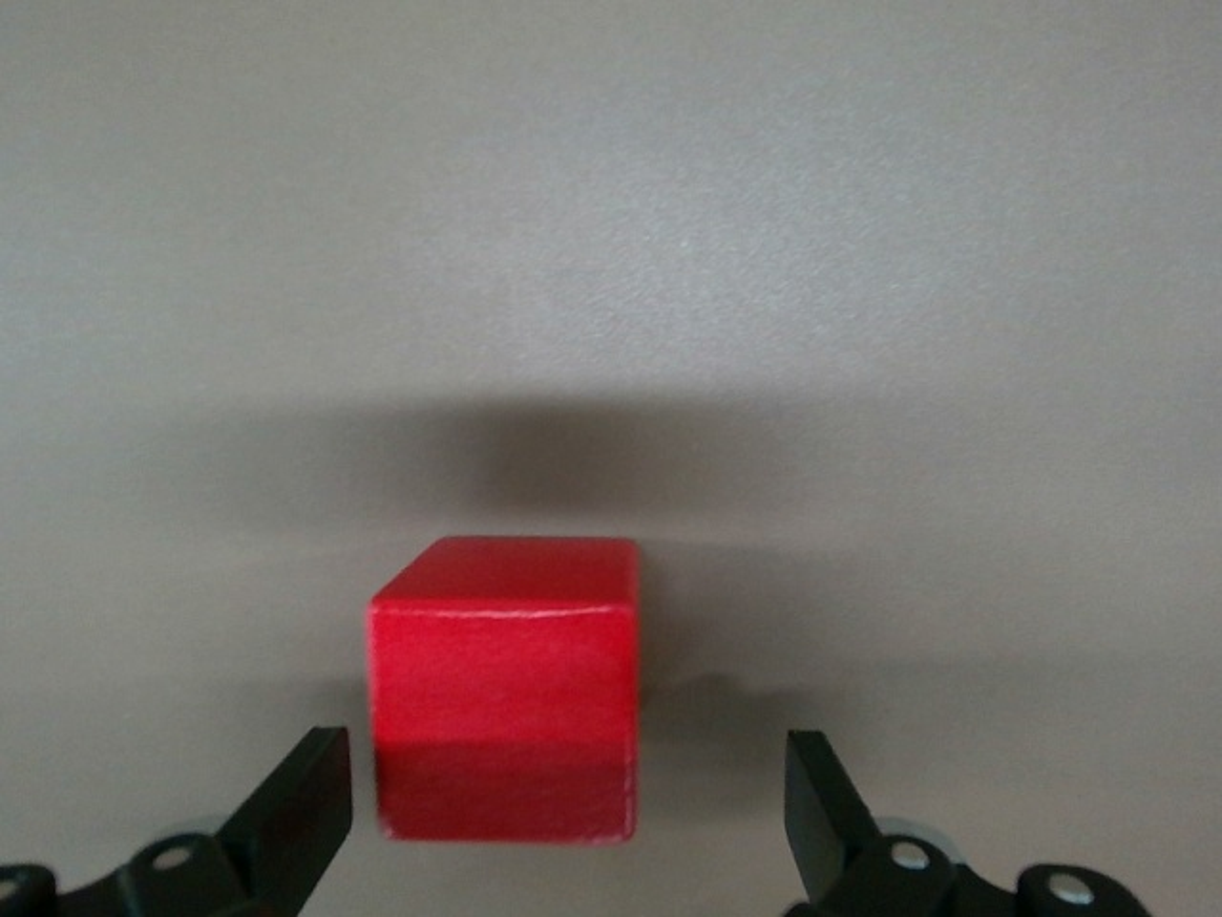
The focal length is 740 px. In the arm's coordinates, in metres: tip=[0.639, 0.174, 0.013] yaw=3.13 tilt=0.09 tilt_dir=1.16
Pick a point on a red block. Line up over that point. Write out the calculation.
Red block: at (501, 688)
Where the gripper would land: (570, 746)
Gap right in the image ≈ -0.008 m
Gap up in the image ≈ 0.028 m
Image right, in the arm's axes = (cos(yaw), sin(yaw)) = (cos(3.13), sin(3.13)) = (-1.000, 0.012)
Image up, in the arm's axes = (-sin(yaw), cos(yaw)) = (-0.012, -1.000)
Move = gap right · image right + gap up · image up = -0.008 · (-1.000, 0.012) + 0.028 · (-0.012, -1.000) = (0.008, -0.028) m
Target = tip + move = (0.639, 0.174) + (0.008, -0.028) = (0.647, 0.146) m
Length of the move = √(0.008² + (-0.028)²) = 0.029 m
Lined up before moving (within 0.02 m)? 0.029 ≥ 0.02, so no
